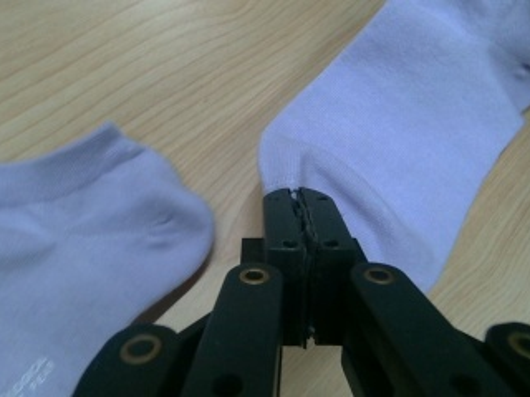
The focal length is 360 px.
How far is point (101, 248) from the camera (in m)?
0.136
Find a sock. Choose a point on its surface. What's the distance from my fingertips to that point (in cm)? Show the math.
Where the fingertips would meet: pixel (287, 222), depth ≈ 11.4 cm
Sock: pixel (391, 134), depth ≈ 16.3 cm
Ahead = object depth − fingertip depth = 16.3 − 11.4 = 4.9 cm
Right of the fingertips ≈ 5.2 cm
Down from the fingertips ≈ -3.7 cm
Total distance = √(ahead² + right² + down²) = √(4.9² + 5.2² + (-3.7)²) = 8.0 cm
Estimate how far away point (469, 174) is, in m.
0.164
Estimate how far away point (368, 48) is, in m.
0.169
